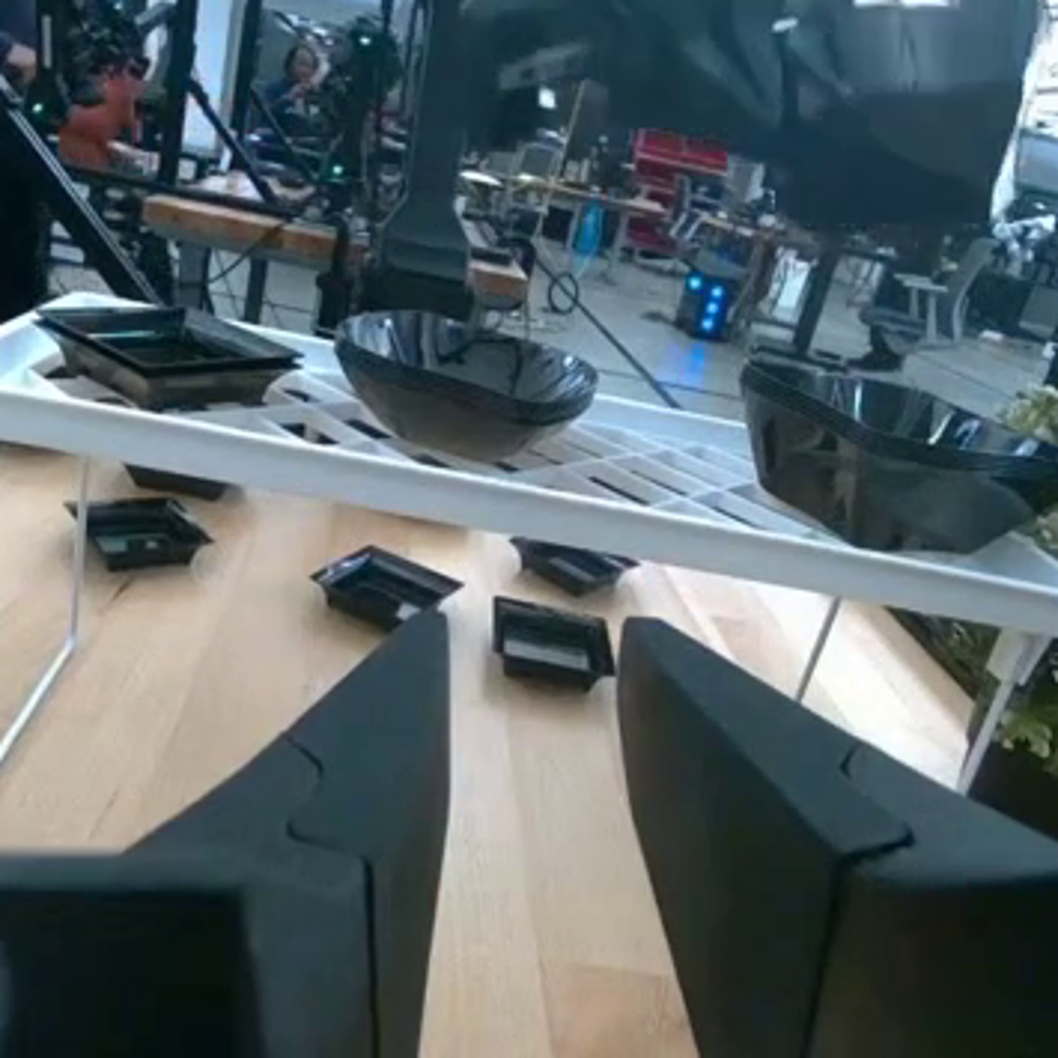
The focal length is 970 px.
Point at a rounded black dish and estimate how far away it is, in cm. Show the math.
Position in the image: (472, 391)
Edge pixels: (337, 355), (569, 419)
Size in the image = sqrt((569 - 337)**2 + (419 - 355)**2) = 241 px
Actual size ~ 6.8 cm
Depth = focal length * actual size / size in the image = 970 * 6.8 / 241 = 27.4 cm
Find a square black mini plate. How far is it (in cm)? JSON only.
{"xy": [377, 585], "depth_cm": 49.0}
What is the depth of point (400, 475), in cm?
25.9
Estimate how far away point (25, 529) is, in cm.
48.7
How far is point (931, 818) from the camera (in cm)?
6.3
